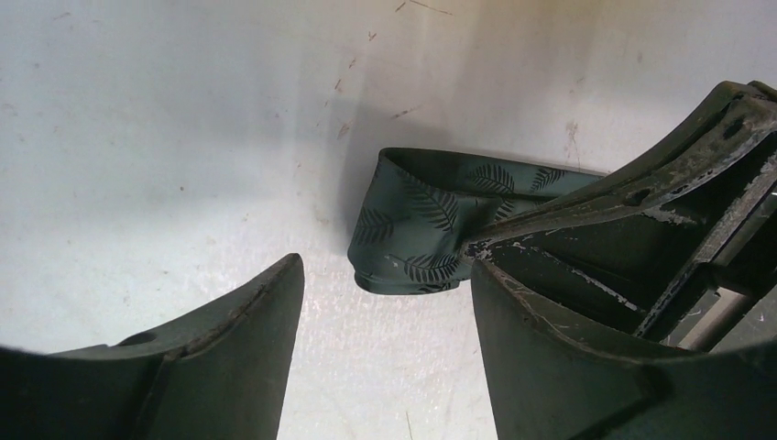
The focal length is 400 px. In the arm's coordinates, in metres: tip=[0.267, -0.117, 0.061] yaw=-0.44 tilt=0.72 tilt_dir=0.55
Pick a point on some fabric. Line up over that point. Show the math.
Fabric: at (441, 192)
Going straight down, the gripper lands at: (359, 245)
Offset right in the image ≈ 0.032 m
Offset up in the image ≈ 0.023 m
Image right, in the arm's axes = (cos(yaw), sin(yaw)) = (cos(-0.44), sin(-0.44)) = (0.905, -0.426)
Image up, in the arm's axes = (-sin(yaw), cos(yaw)) = (0.426, 0.905)
Move = offset right × image right + offset up × image up = 0.032 × (0.905, -0.426) + 0.023 × (0.426, 0.905) = (0.039, 0.007) m
New position = tip + move = (0.267, -0.117) + (0.039, 0.007) = (0.306, -0.110) m
Distance to move = √(0.039² + 0.007²) = 0.040 m
Lined up before moving (within 0.02 m)? 0.040 ≥ 0.02, so no
